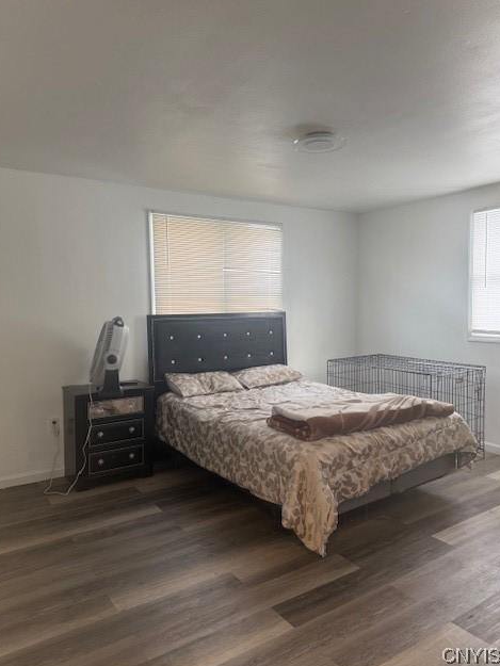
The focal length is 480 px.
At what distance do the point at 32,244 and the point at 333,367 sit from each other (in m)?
3.31

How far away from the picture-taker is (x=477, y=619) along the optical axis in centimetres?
210

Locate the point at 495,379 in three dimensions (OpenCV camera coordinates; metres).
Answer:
(2.19, 0.42, 4.32)

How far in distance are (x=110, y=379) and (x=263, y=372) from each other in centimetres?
150

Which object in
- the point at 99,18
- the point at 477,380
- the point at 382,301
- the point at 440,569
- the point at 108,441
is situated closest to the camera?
the point at 99,18

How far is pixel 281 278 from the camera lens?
16.8 ft

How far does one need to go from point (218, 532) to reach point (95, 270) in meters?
2.33

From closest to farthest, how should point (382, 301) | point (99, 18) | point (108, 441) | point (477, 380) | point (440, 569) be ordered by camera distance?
point (99, 18), point (440, 569), point (108, 441), point (477, 380), point (382, 301)

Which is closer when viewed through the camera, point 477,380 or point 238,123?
point 238,123

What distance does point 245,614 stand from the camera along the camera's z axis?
216cm

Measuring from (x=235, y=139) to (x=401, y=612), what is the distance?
8.81 feet

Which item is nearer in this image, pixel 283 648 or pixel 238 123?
pixel 283 648

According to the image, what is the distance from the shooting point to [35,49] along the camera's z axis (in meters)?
1.90

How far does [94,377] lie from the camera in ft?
12.3

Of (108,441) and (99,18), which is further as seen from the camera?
(108,441)

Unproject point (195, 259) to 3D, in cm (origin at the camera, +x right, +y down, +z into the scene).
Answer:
(-51, -70, 455)

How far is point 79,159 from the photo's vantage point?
11.0ft

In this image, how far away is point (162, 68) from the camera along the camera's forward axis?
6.75 ft

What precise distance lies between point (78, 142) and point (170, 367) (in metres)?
2.03

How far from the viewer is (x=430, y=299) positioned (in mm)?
4897

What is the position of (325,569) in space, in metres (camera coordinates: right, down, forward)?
(0.39, 1.23, 2.51)

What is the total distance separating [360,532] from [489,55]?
8.34ft

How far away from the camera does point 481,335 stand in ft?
14.6
